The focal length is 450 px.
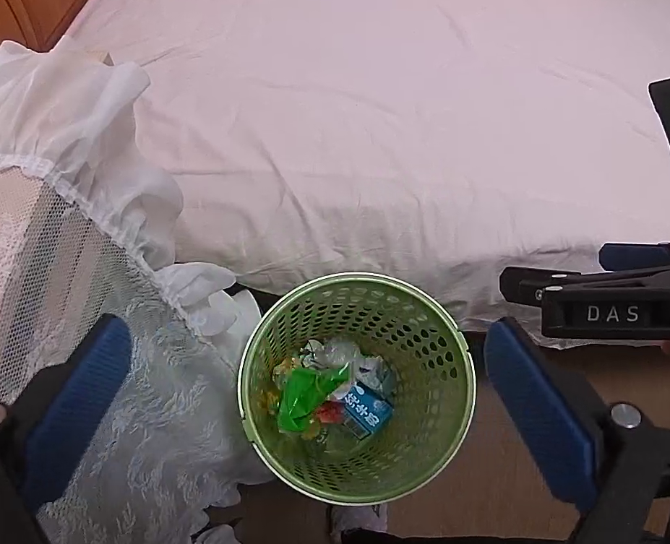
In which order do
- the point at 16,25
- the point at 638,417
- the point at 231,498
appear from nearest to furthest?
the point at 638,417, the point at 16,25, the point at 231,498

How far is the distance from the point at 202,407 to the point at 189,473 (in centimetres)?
13.6

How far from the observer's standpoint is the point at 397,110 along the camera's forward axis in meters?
0.652

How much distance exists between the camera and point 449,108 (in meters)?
0.663

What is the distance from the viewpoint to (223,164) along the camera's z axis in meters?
0.589

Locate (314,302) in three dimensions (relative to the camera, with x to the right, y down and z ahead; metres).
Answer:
(-0.025, 0.038, 0.555)

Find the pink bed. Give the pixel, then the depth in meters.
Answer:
[423,81], 0.681 meters

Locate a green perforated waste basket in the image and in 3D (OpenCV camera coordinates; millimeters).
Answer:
(432, 464), at (111, 220, 465)

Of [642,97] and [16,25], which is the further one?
[642,97]

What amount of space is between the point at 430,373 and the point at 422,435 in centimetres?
8.6

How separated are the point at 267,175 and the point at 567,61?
0.664m

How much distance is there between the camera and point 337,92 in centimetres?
65.3

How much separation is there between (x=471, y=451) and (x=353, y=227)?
712 mm

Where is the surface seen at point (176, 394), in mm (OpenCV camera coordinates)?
(-155, 127, 416)

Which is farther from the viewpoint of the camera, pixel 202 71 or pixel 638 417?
pixel 202 71

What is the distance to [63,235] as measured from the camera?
0.232 metres

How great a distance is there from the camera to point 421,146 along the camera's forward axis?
2.064 ft

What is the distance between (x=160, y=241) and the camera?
1.088 feet

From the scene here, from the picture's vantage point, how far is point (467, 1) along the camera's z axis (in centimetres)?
79.1

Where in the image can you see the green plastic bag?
(304, 396)
